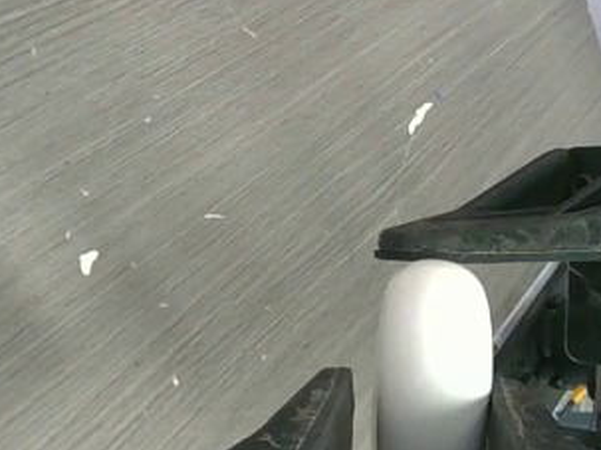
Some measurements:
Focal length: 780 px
measured depth of pixel (219,258) (millimeters) = 365
distance camera to pixel (286,427) (millimeters) = 109
pixel (324,38)-pixel (80,230) closer to camera = pixel (80,230)
pixel (467,131) distance from lens (millimeters) = 513
